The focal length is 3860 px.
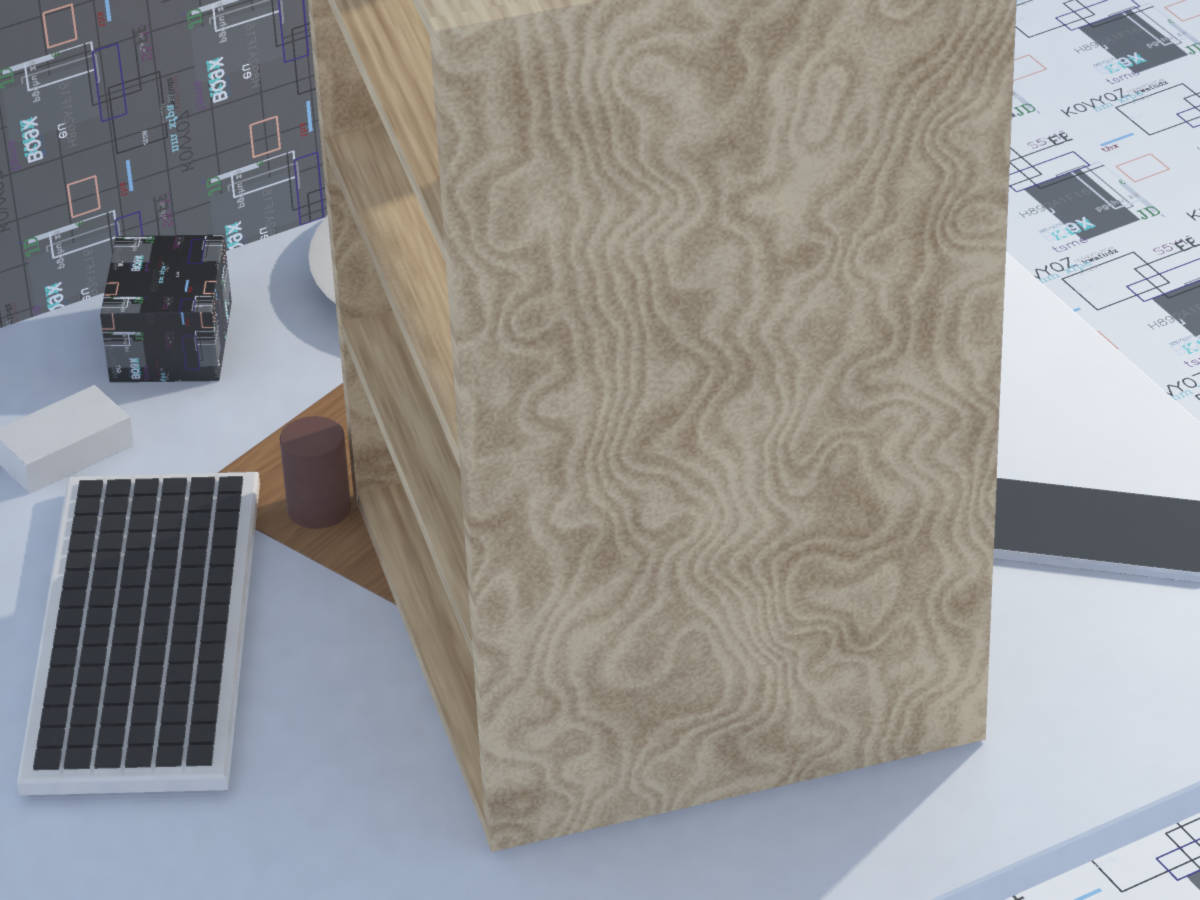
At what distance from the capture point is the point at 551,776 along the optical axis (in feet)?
7.621

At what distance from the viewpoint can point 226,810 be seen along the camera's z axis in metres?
2.386

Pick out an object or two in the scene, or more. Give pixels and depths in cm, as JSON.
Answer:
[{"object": "block", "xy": [64, 438], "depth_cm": 263.9}, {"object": "keyboard", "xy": [142, 636], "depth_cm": 248.7}]

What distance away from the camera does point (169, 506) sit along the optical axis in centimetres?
258.9

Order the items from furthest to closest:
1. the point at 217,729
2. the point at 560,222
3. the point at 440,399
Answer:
1. the point at 217,729
2. the point at 440,399
3. the point at 560,222

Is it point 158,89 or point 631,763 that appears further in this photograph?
point 158,89

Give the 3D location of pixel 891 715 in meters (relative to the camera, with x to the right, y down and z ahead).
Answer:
(0.179, 0.163, 2.374)

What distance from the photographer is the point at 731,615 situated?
228.5 centimetres

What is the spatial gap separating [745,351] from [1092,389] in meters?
0.583

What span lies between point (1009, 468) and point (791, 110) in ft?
1.993

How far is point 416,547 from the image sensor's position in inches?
100.56

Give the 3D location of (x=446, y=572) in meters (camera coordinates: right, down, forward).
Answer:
(-0.092, 0.073, 2.311)

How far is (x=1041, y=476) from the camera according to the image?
2615 mm

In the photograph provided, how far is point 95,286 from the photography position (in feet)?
9.921

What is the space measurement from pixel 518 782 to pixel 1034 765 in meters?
0.327

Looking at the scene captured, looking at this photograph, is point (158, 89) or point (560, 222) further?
point (158, 89)

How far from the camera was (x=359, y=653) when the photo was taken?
2496 mm

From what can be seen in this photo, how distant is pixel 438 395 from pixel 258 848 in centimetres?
33.2
